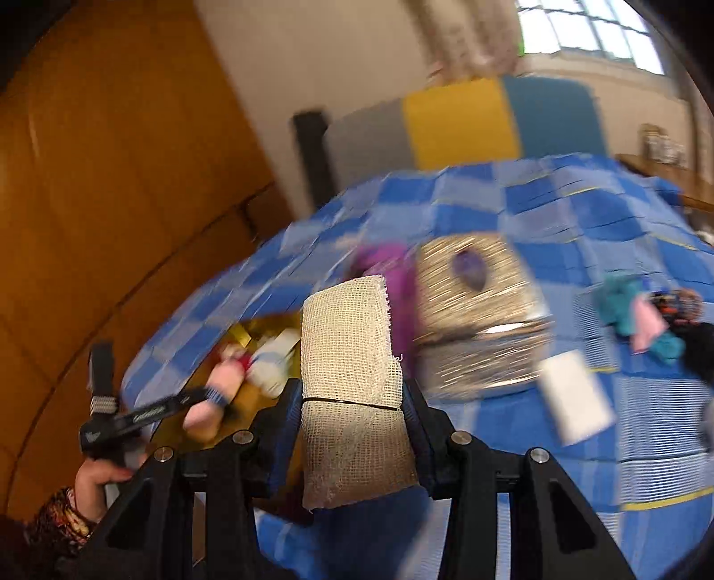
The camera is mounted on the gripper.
1. How far is the colored headboard at pixel (460, 121) from me, looking through this camera?
730 mm.
2. checking depth order, the tray at pixel (263, 326) or the glittery bag at pixel (478, 312) nearer the camera?
The glittery bag.
3. The surface at (127, 278) — depth?
782 mm.
4. How far does the surface at (189, 362) lie from the point of view of this shot?
550 mm.
5. Is the surface at (472, 96) farther from the camera than the surface at (427, 83), or is it the other way around?
The surface at (427, 83).
